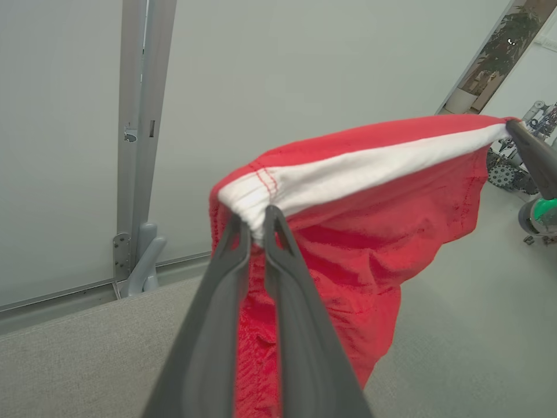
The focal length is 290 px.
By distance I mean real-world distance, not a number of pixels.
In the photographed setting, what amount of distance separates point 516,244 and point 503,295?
0.688 meters

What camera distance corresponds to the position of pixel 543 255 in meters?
1.963

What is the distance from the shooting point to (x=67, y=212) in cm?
48.8

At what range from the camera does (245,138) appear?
636 mm

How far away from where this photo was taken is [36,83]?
33.7 centimetres

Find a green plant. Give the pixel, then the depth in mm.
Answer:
[506,46], 3741 mm

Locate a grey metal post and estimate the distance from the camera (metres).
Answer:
(130, 147), 0.485 metres

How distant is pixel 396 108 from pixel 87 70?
2.744ft

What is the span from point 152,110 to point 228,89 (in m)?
0.149

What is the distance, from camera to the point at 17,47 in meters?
0.302

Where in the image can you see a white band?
(372, 169)

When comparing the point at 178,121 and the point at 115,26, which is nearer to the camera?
the point at 115,26

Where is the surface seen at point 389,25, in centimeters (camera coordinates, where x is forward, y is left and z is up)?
(65.1, -25.0, 41.7)

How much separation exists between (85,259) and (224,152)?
38.6cm

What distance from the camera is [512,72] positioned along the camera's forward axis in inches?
139.99

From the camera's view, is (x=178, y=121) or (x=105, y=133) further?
(x=178, y=121)

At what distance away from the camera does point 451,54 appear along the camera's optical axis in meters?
0.865

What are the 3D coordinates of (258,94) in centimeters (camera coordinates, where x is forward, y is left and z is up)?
(57.6, 4.1, 23.6)

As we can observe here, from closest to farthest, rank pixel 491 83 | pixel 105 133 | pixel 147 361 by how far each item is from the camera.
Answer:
pixel 147 361 → pixel 105 133 → pixel 491 83

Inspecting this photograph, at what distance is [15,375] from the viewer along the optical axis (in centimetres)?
26.3
